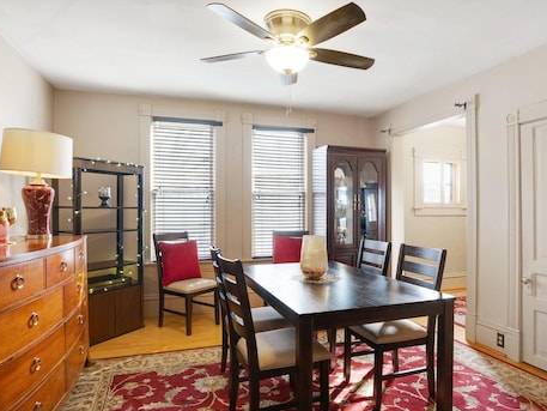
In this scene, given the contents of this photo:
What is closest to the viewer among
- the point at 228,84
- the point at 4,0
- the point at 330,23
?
the point at 330,23

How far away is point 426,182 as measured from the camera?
18.5 feet

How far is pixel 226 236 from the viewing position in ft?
15.1

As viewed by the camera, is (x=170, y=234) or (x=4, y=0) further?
(x=170, y=234)

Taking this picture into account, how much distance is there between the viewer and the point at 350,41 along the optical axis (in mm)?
2866

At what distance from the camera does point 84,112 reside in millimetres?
4255

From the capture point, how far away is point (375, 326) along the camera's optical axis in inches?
90.3

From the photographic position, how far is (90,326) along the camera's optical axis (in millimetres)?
3497

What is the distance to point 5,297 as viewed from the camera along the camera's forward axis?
172cm

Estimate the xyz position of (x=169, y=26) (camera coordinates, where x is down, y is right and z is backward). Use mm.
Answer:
(-1253, -723, -2728)

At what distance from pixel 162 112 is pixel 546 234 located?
4006 mm

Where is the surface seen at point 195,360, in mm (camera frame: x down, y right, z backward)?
(1279, -634, -3103)

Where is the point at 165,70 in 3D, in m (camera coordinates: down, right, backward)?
(-1.24, -0.98, -3.56)

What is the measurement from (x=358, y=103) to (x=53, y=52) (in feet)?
10.3

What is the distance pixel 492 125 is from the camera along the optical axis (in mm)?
3230

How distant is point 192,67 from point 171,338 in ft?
8.38

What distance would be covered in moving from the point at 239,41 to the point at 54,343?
2.36 m

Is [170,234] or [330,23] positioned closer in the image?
[330,23]

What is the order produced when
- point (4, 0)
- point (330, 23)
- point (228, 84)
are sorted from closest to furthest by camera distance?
1. point (330, 23)
2. point (4, 0)
3. point (228, 84)

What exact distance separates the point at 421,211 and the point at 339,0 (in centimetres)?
398

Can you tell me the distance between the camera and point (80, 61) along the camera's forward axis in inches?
134

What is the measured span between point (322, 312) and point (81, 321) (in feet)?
6.40
